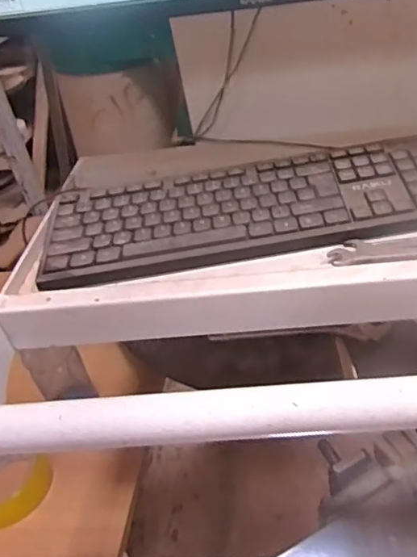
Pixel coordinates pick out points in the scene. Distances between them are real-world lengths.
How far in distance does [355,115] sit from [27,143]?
1.845m

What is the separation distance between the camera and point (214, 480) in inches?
62.38

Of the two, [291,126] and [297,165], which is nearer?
[297,165]

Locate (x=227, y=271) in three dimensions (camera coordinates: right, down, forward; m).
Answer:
(0.018, -0.007, 0.492)

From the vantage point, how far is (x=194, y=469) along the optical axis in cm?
162.0

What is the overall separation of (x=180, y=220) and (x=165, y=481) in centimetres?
123.1

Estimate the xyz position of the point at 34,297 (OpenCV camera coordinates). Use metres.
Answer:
(-0.148, 0.014, 0.498)

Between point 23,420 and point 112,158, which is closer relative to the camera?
point 23,420

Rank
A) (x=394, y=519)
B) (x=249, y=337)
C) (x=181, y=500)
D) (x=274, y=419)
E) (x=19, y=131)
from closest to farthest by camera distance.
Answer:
(x=274, y=419) → (x=394, y=519) → (x=249, y=337) → (x=181, y=500) → (x=19, y=131)

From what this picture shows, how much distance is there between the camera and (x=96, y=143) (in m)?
2.094

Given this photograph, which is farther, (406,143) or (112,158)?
(112,158)

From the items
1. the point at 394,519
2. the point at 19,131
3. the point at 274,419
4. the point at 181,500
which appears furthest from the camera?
the point at 19,131

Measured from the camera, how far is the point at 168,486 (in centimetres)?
158.7

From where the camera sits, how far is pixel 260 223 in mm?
506

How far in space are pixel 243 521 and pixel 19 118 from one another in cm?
156.5

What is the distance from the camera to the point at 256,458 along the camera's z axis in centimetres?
160.9

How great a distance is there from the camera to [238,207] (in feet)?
1.730

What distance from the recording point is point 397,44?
55.7 centimetres

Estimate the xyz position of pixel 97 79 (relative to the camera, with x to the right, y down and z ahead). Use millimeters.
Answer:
(-393, -712, 1943)

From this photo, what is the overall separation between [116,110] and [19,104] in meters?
0.365

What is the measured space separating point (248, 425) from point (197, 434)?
0.042 m

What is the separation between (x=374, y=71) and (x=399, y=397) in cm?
36.5

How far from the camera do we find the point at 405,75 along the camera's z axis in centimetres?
57.6
